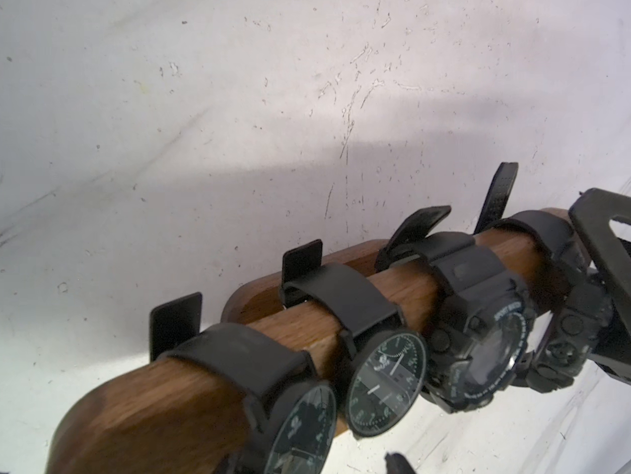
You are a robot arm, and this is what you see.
(1) Does the left half of the photo contain more or less of the brown wooden stand at (142, 439) than the right half?
Solution: more
(2) Would swinging the camera left bring the brown wooden stand at (142, 439) closer to the middle of the image?
Solution: yes
